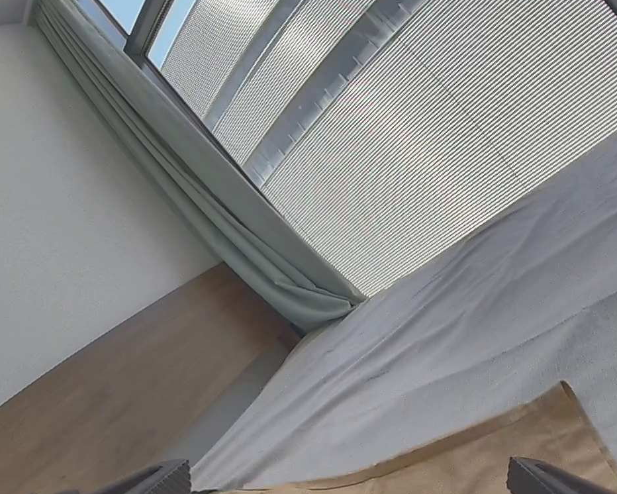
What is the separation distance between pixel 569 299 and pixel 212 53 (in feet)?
5.051

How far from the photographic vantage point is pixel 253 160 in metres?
1.384

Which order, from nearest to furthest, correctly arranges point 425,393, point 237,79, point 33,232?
point 425,393 < point 33,232 < point 237,79

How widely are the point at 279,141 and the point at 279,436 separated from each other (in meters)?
1.045

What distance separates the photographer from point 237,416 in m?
1.062

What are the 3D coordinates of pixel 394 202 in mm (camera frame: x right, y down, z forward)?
(290, -156, 1155)

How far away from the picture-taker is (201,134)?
1.331 m

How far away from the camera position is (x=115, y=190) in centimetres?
136.6

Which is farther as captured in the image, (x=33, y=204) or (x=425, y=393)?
(x=33, y=204)

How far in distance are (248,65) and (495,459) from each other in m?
1.455

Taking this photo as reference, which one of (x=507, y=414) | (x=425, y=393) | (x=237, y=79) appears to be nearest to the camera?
(x=507, y=414)

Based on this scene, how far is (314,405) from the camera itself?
0.603 m

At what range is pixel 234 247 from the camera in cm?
133.4

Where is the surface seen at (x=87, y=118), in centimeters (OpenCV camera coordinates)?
(-107.4, -64.1, 150.4)

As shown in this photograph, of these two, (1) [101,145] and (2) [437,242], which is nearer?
(2) [437,242]

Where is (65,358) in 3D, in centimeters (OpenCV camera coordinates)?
(-74.8, 31.5, 90.2)

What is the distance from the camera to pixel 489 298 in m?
0.473

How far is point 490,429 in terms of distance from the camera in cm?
23.1

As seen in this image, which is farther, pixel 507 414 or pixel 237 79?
pixel 237 79

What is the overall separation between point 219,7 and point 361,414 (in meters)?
1.568

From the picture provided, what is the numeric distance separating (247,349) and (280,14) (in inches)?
49.62

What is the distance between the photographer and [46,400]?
0.777 m

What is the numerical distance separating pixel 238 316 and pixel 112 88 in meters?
1.168
